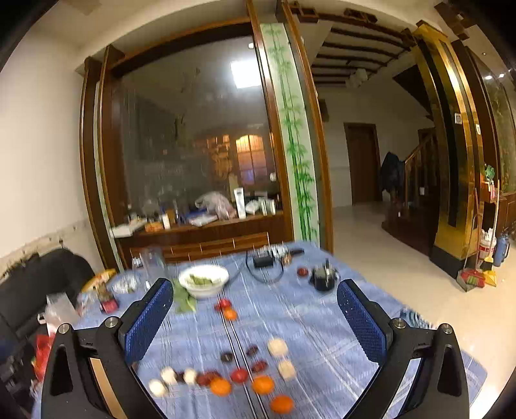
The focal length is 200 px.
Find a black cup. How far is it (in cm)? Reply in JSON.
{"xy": [324, 279], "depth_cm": 47.8}
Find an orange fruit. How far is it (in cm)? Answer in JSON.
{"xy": [227, 309], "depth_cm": 46.8}
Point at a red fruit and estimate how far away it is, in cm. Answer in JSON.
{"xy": [239, 375], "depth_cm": 26.2}
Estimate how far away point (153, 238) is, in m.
1.135
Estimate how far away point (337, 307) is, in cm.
41.9
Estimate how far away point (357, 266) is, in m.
1.942
